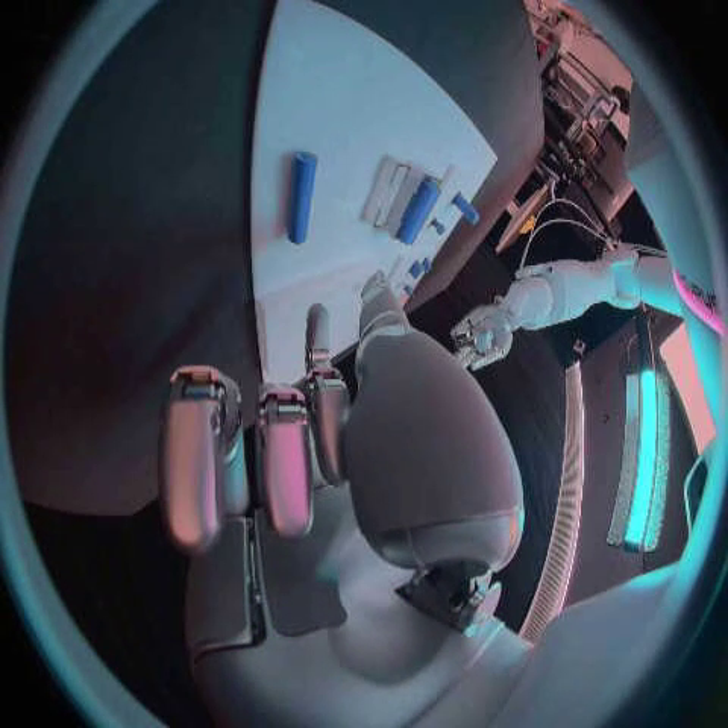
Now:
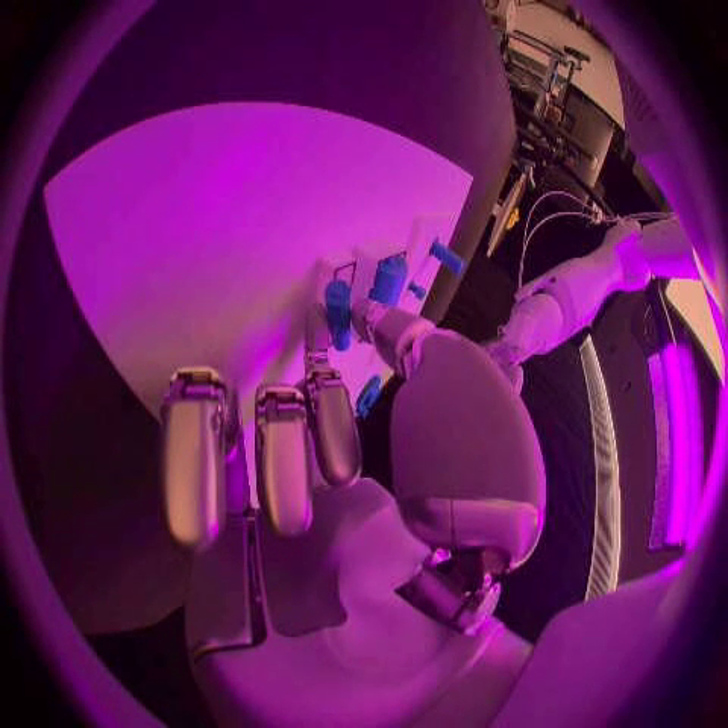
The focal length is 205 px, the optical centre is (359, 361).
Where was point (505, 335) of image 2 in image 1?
[501, 303]
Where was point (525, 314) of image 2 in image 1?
[521, 290]
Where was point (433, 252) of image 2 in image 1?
[455, 202]
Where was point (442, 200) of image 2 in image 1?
[469, 162]
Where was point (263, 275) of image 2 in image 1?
[356, 140]
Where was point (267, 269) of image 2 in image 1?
[360, 137]
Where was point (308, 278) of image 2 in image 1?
[376, 162]
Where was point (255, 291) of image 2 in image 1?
[348, 148]
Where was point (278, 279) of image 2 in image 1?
[362, 149]
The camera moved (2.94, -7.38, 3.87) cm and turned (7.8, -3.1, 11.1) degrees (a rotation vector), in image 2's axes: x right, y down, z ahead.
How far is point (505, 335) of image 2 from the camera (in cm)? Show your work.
In image 1: (501, 303)
Lens distortion: too large to triangulate
Estimated depth ≈ 33.6 cm
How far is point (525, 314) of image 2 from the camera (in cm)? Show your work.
In image 1: (521, 290)
Lens distortion: too large to triangulate
Estimated depth ≈ 29.7 cm
